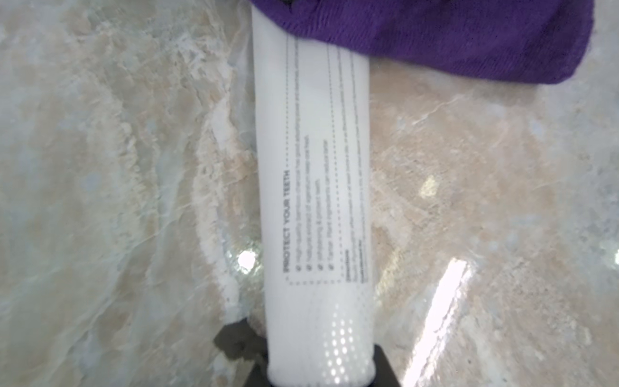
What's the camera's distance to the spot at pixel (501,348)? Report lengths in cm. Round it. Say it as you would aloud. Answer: Eleven centimetres
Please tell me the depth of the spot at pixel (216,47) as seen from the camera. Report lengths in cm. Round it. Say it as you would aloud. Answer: Twelve centimetres
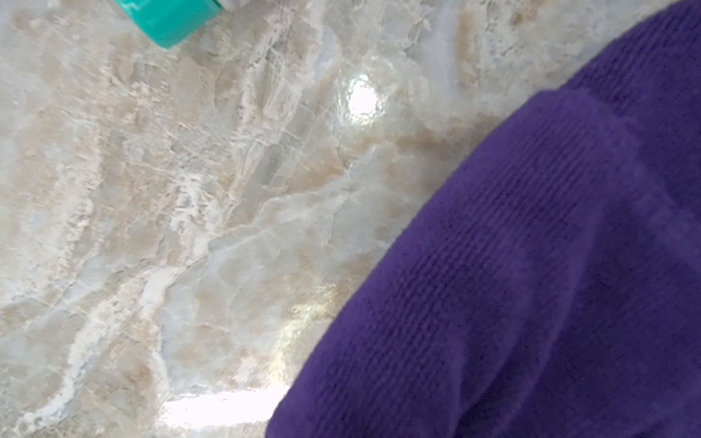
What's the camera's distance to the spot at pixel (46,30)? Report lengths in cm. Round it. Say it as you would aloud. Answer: Fifteen centimetres
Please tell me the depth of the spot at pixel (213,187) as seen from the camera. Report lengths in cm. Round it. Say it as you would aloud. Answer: Fifteen centimetres
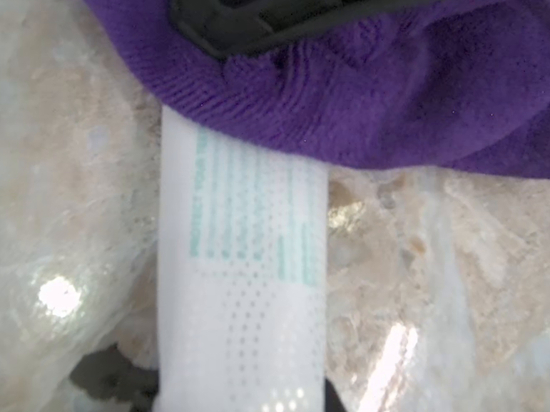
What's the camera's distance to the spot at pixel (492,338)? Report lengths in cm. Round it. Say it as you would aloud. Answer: Thirteen centimetres
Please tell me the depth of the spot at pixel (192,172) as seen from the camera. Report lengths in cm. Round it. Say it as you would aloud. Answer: Nine centimetres
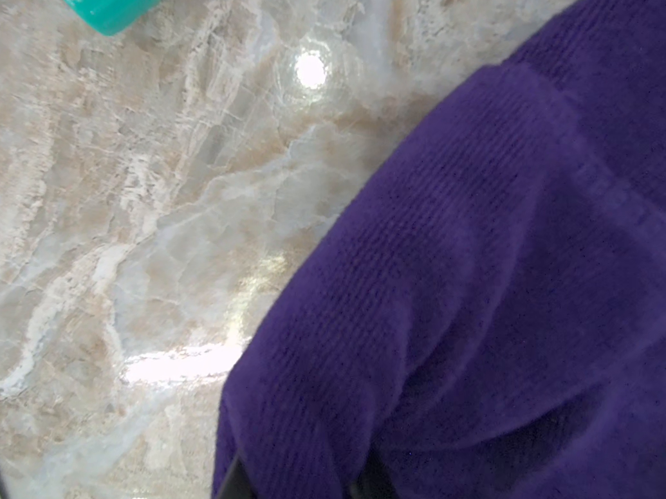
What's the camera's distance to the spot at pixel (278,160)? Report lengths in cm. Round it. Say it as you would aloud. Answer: Fourteen centimetres
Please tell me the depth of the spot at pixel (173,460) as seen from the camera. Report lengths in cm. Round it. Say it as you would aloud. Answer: Seventeen centimetres
